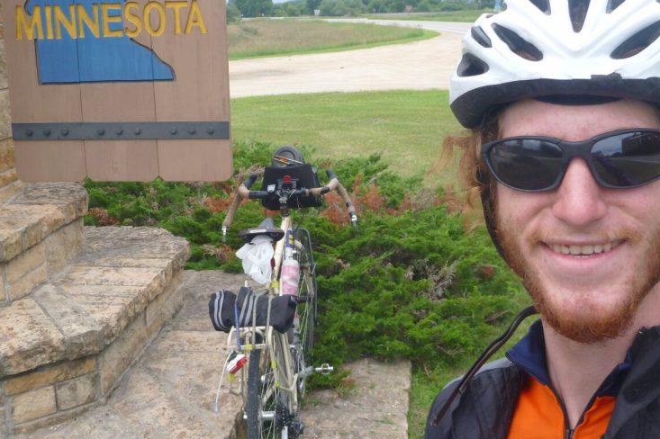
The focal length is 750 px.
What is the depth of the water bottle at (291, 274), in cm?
346.3
